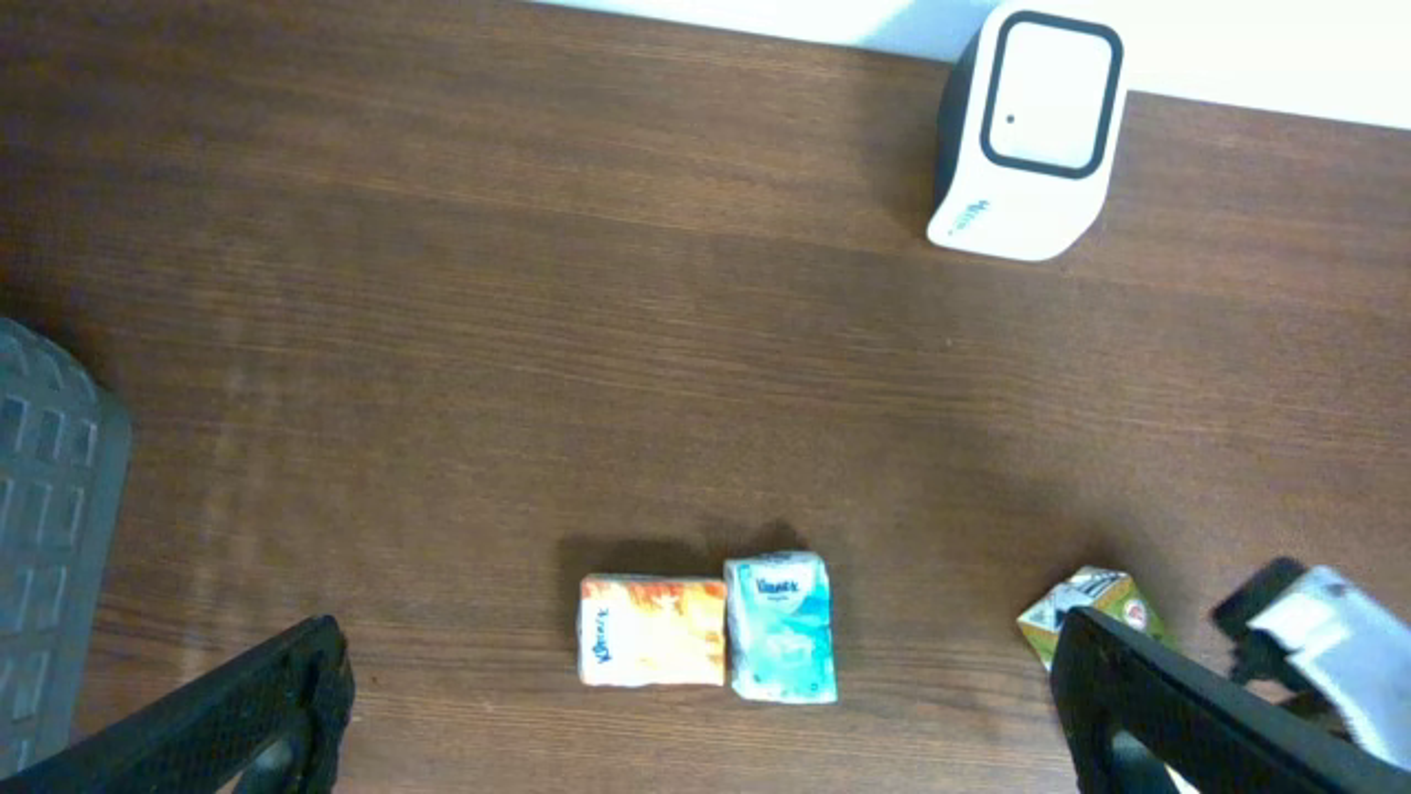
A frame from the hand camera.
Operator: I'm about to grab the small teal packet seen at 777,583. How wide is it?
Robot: I'd put it at 5.1cm.
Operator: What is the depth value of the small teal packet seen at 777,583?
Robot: The small teal packet seen at 777,583 sits about 37.1cm away.
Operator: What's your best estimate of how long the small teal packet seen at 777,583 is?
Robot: Probably 7.3cm.
